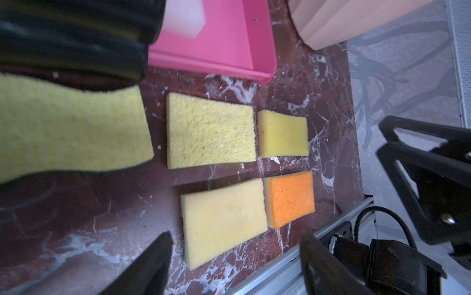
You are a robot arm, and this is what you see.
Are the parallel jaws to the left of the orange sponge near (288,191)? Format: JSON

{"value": true}

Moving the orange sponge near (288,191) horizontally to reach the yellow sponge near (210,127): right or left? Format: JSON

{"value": "left"}

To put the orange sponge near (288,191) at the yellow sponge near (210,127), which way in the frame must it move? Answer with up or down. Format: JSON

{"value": "up"}

